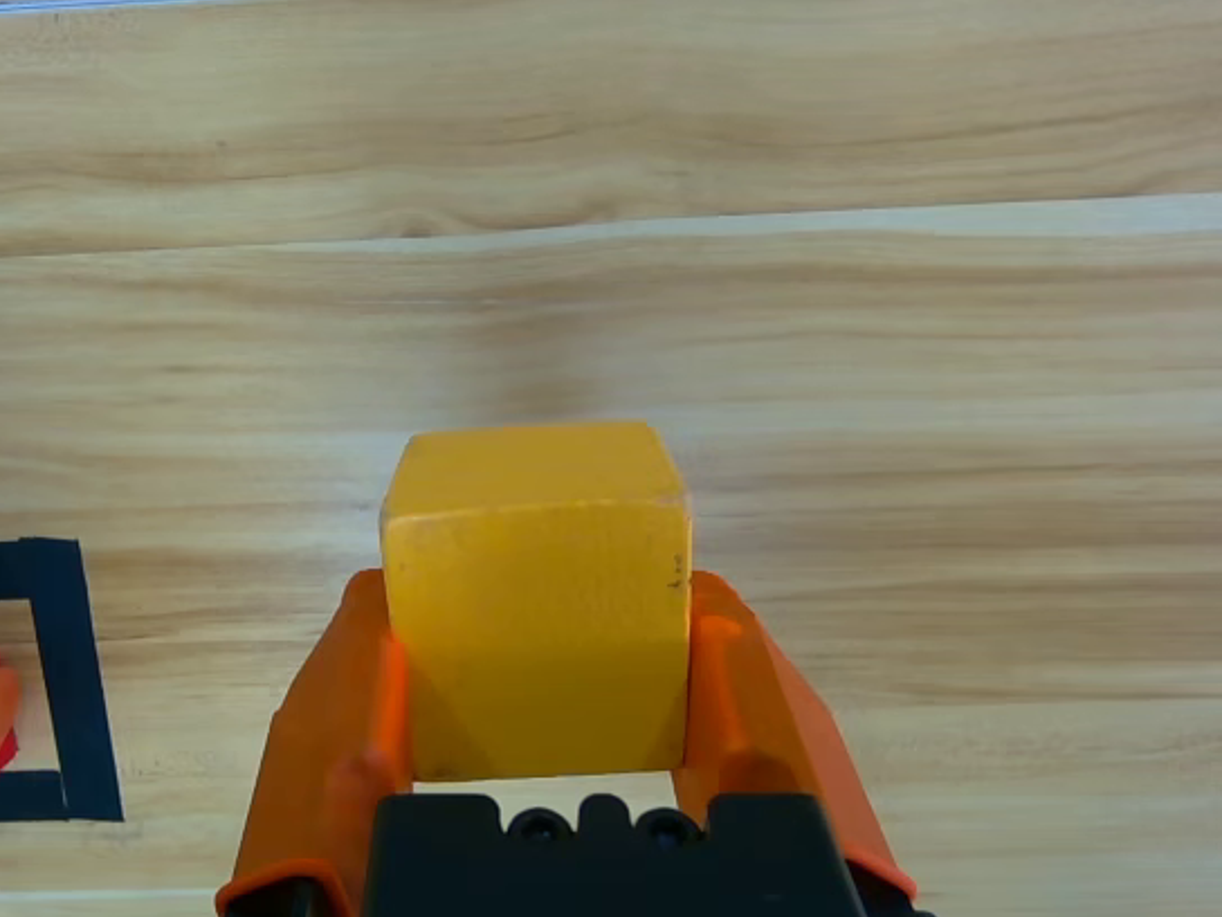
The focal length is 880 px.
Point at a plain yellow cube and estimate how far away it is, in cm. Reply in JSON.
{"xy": [535, 540], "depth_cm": 11.5}
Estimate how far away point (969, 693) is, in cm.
28.9
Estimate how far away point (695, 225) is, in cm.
25.5
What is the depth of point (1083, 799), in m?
0.298
